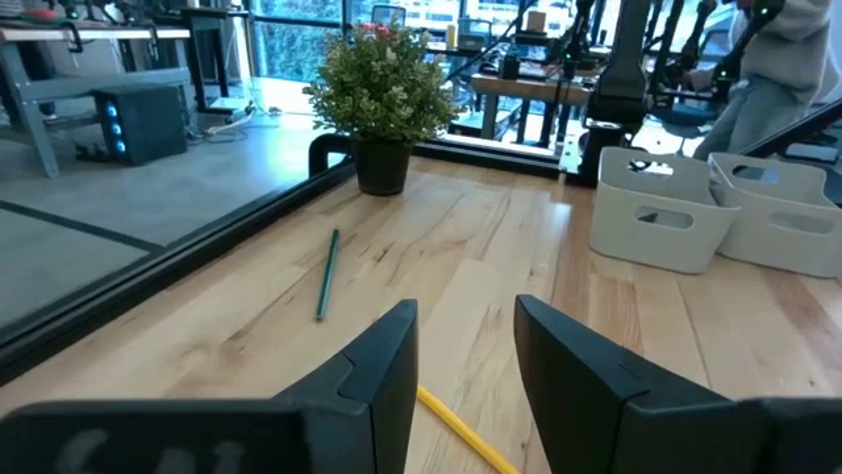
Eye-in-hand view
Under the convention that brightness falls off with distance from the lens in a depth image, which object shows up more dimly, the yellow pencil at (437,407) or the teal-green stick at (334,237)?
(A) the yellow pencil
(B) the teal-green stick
(B)
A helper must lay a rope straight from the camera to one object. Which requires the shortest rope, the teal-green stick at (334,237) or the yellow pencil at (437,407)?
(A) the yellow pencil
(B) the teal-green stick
(A)
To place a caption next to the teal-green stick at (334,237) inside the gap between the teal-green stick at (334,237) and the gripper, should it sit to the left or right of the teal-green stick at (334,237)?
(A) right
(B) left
(A)
